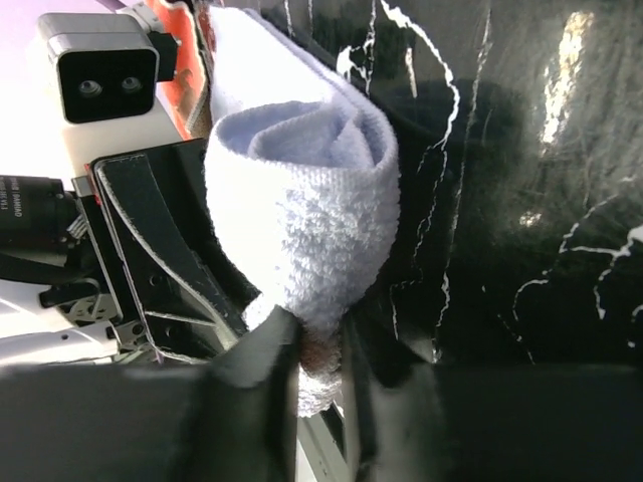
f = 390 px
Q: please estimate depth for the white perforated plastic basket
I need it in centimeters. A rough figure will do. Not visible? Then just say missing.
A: missing
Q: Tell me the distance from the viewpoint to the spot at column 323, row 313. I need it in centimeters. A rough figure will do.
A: 11cm.
